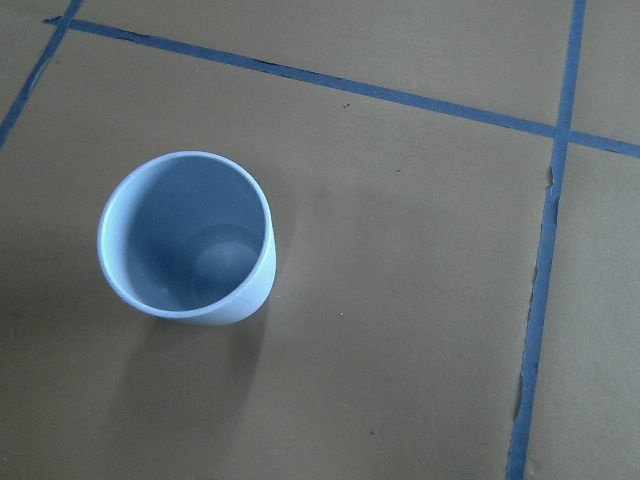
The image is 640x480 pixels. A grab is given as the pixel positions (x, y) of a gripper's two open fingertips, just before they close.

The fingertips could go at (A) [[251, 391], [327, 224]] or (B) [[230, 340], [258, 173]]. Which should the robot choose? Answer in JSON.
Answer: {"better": "B", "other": "slips"}

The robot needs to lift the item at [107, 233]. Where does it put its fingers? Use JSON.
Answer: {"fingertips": [[175, 326], [279, 233]]}

